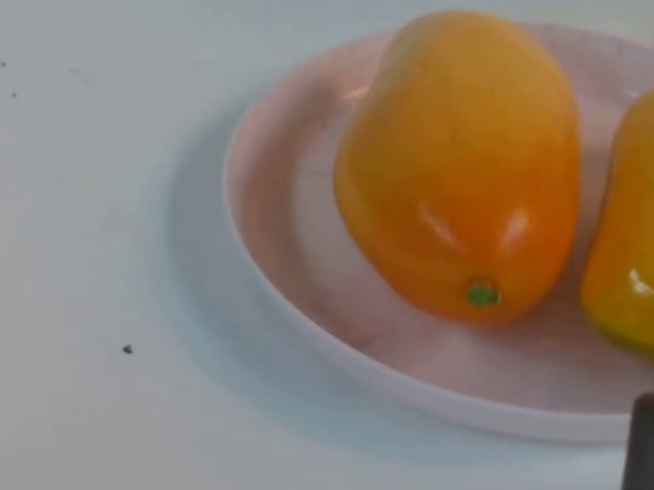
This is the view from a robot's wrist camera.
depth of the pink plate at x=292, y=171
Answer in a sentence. I'd say 0.342 m.
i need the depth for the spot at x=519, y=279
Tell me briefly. 0.251 m, roughly.
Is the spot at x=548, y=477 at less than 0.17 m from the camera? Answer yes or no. No
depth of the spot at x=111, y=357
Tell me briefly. 0.282 m, roughly.
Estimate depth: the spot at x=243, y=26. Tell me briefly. Maybe 0.418 m.
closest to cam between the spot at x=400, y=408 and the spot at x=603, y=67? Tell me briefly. Going with the spot at x=400, y=408.
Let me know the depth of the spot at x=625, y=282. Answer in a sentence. It's roughly 0.256 m from the lens.
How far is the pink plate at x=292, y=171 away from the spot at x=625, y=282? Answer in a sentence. It comes to 0.126 m.
